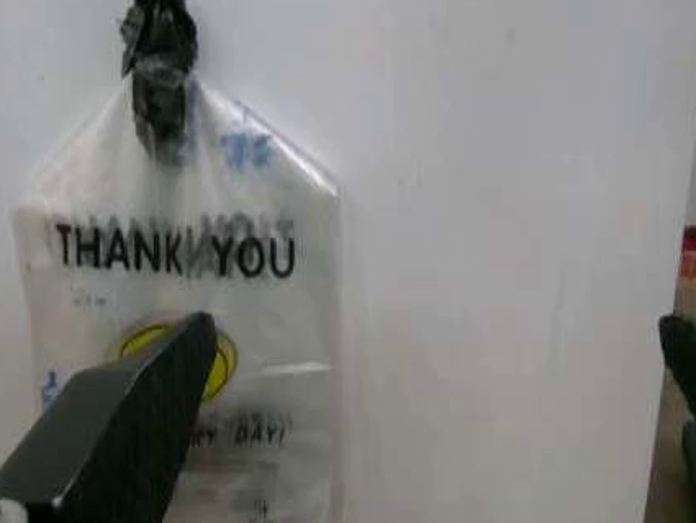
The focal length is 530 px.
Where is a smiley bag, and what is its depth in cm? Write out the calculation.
Pixel: (172, 210)
Edges: (21, 274), (335, 277)
Span in pixels = √((335 - 21)² + (277 - 274)²) = 314 px
Actual span ≈ 32.1 cm
Distance = focal length × actual span / span in pixels = 530 × 32.1 / 314 = 54.2 cm
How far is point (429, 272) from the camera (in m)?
0.54
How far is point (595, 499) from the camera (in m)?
0.59
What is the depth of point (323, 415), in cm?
54.7
